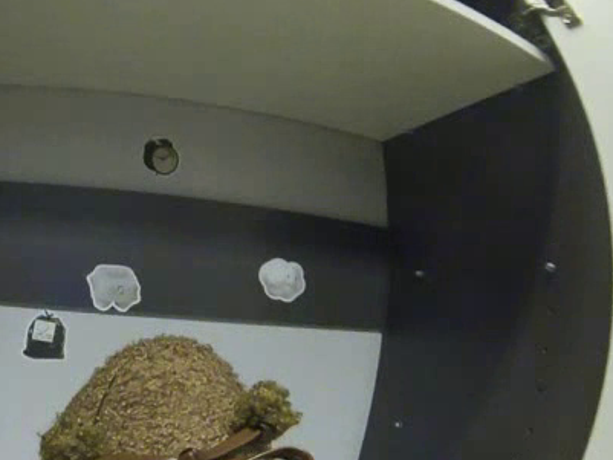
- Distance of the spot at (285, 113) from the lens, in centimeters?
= 48.0
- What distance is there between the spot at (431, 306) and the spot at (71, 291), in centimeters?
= 32.8
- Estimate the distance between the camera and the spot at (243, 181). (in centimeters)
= 45.2
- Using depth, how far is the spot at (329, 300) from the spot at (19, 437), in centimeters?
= 32.5
